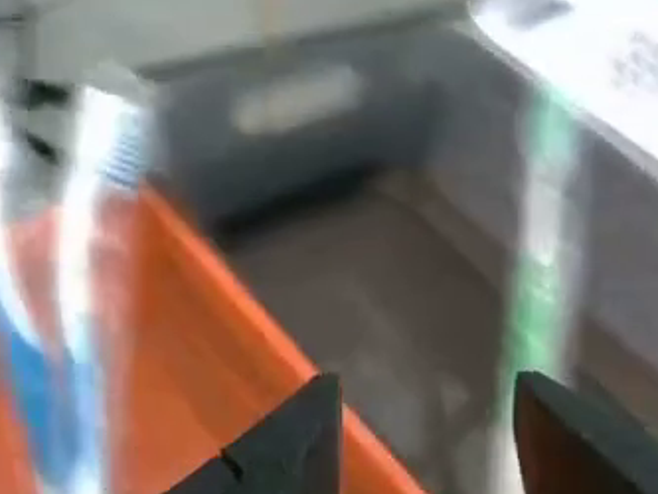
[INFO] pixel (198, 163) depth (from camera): 212 millimeters.
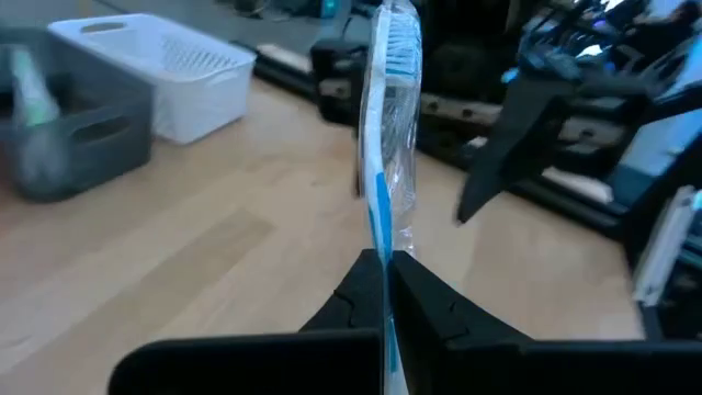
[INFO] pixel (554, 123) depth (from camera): 172 millimeters.
